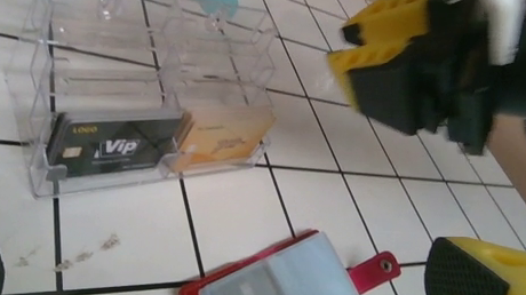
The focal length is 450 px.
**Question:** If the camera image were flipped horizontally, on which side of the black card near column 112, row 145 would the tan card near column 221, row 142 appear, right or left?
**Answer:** left

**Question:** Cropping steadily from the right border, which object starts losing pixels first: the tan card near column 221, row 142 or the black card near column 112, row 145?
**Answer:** the tan card

